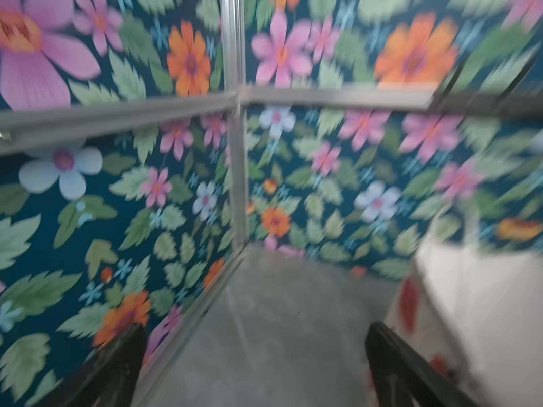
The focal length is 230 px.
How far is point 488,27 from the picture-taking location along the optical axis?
0.373 metres

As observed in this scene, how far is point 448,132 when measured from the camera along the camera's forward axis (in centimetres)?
45.2

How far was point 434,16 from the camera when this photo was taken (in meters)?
0.386

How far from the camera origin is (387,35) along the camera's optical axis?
41.4 cm

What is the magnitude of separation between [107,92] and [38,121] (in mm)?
99

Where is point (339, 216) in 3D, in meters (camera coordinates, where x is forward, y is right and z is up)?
(0.589, 0.170, -0.033)

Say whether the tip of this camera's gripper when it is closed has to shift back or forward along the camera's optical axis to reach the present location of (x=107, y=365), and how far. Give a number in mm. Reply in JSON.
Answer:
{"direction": "back", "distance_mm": 24}

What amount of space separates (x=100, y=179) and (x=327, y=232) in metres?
0.508

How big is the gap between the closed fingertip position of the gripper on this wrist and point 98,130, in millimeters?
279

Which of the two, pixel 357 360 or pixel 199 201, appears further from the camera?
pixel 199 201

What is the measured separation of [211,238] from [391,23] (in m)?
0.551

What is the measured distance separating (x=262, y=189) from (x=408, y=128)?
0.356 m

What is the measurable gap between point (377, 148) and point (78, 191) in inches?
20.82

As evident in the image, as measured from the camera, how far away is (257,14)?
1.501 ft

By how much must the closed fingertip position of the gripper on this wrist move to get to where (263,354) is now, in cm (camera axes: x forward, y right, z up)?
(31.0, -0.9, -20.1)

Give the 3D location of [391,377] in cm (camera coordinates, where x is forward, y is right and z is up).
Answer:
(8.2, 4.2, -5.8)

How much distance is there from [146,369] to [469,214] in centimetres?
67.9

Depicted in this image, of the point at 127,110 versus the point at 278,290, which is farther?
the point at 278,290

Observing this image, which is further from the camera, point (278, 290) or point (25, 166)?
point (278, 290)

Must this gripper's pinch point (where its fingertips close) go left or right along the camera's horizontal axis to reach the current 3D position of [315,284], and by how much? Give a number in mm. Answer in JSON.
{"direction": "right", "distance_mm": 109}

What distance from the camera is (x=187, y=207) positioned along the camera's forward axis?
18.85 inches

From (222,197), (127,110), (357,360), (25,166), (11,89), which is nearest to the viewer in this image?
(11,89)

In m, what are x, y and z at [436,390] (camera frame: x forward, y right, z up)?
(0.062, 0.043, -0.046)

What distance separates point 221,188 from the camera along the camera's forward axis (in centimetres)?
58.6

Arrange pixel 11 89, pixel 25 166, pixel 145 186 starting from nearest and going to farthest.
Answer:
pixel 11 89
pixel 25 166
pixel 145 186

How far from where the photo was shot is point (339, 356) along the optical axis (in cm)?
40.9

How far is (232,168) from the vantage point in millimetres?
611
